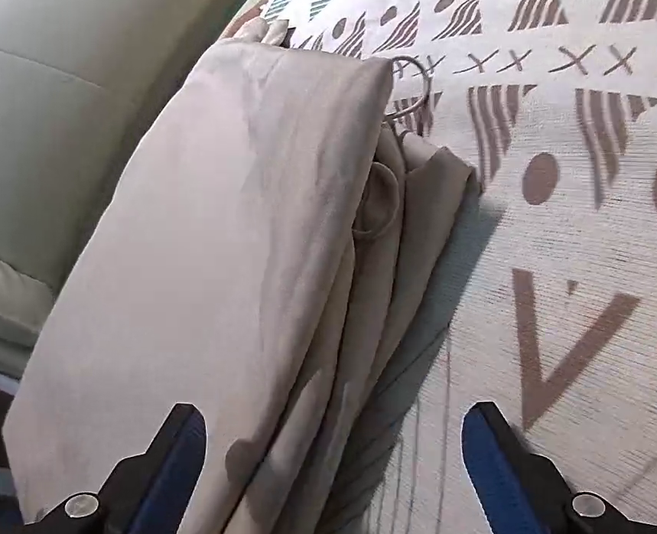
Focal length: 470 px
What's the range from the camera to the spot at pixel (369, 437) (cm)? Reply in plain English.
The z-distance from the camera to the spot at pixel (369, 437) is 13.9 cm.

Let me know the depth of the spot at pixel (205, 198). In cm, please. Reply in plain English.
The camera sees the spot at pixel (205, 198) at a depth of 23.4 cm.

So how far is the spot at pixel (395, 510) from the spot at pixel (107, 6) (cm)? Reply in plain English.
The spot at pixel (107, 6) lies at a distance from the spot at pixel (395, 510) of about 61.4 cm.

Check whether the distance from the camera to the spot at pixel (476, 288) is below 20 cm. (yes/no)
Yes

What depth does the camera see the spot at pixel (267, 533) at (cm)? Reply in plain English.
The depth of the spot at pixel (267, 533) is 12.2 cm.

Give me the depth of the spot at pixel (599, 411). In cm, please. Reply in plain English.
The spot at pixel (599, 411) appears at a camera distance of 9.1 cm.

